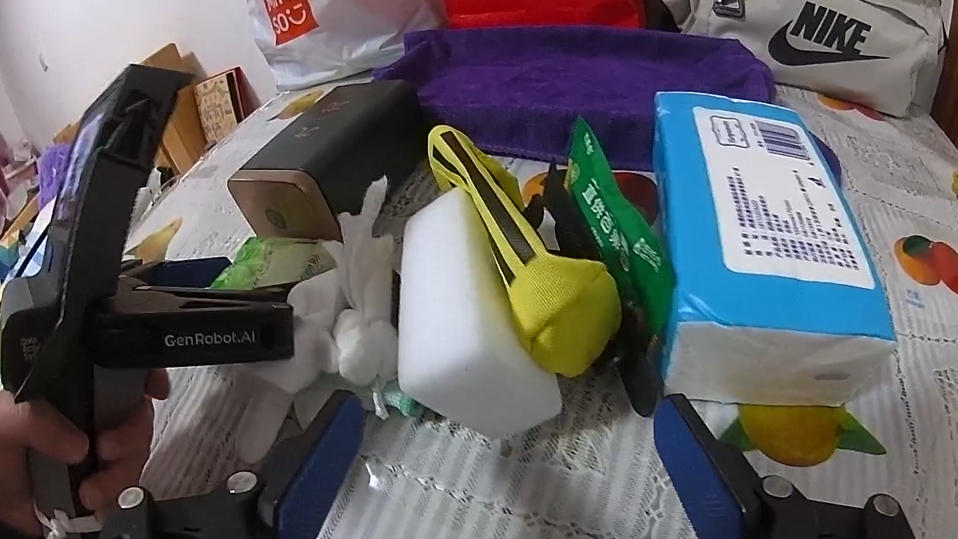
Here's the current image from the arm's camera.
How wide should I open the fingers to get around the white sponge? about 4 centimeters
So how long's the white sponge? about 8 centimeters
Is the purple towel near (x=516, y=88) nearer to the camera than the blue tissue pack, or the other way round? the blue tissue pack
